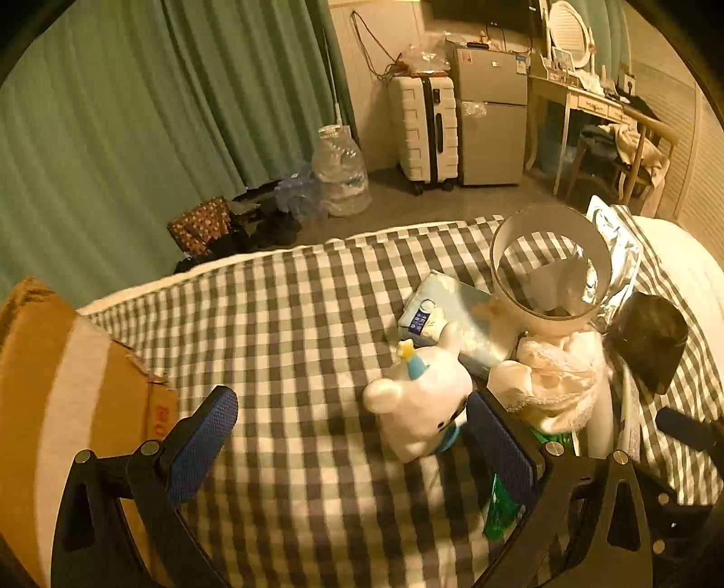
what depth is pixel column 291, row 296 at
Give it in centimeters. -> ~20.3 cm
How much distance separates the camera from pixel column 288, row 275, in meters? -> ~0.212 m
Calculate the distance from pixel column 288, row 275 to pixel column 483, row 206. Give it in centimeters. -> ~126.6 cm
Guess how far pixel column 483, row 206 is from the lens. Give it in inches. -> ~46.0 in
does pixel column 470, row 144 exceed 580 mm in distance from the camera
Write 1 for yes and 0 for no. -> 1
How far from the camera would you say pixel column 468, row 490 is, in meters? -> ~0.110 m
